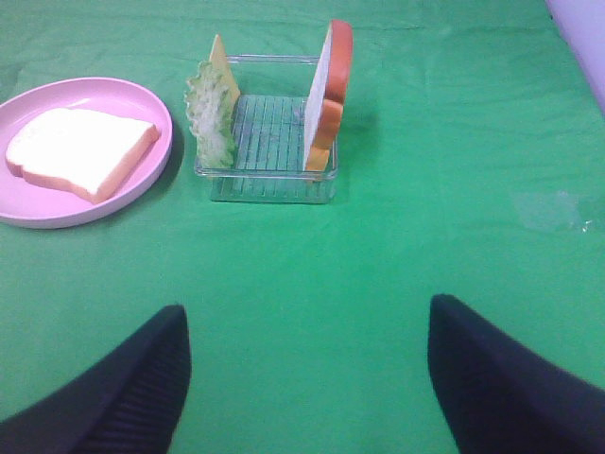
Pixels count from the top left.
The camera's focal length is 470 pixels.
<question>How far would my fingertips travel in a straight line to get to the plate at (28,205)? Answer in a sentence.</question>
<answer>From the fingertips, the distance to the plate at (28,205) comes to 0.422 metres.</answer>
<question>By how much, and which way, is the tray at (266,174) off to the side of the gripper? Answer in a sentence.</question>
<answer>In the left-right direction, the tray at (266,174) is displaced from the claw by 0.027 metres to the left.</answer>
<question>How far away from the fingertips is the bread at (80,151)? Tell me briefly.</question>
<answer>Distance from the fingertips to the bread at (80,151): 0.421 metres.</answer>
